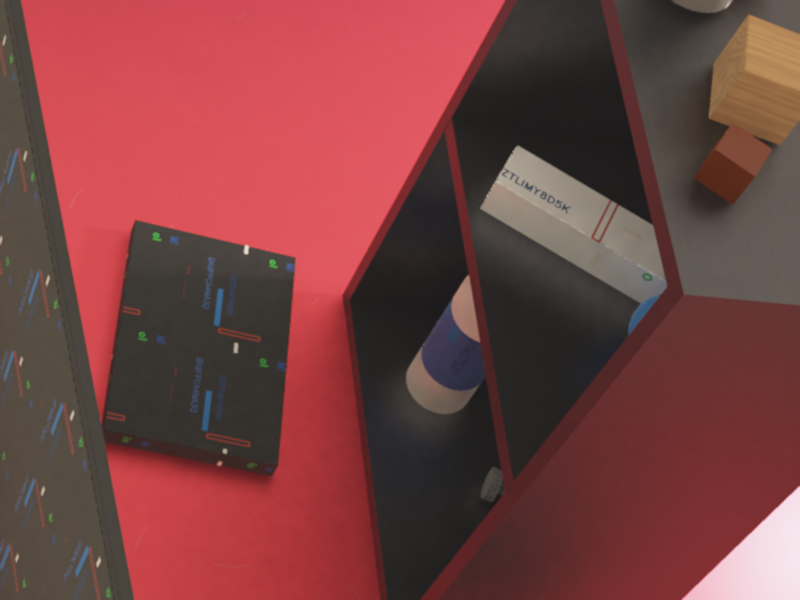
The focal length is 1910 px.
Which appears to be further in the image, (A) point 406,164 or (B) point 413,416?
(A) point 406,164

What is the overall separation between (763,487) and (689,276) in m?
0.28

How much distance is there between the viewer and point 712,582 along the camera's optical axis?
1686 mm

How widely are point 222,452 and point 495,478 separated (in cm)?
23.2

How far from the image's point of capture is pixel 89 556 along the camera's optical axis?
1.04m

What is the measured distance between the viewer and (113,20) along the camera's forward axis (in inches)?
71.55

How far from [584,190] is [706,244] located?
317 millimetres

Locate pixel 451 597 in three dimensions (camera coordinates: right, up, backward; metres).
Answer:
(0.039, -0.224, -1.444)

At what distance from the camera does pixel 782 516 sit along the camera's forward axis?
5.751 feet

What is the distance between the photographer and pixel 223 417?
158.9cm

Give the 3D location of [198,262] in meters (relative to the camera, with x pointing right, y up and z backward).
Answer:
(-0.176, 0.033, -1.668)

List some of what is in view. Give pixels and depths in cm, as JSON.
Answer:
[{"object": "box", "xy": [200, 349], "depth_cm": 161.9}]

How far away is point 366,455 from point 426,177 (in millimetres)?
246

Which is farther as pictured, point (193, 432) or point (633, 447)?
point (193, 432)

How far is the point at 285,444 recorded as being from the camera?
161.9cm

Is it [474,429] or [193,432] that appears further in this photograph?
[474,429]

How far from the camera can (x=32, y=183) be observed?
113.6 cm

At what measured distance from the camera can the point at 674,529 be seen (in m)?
1.39
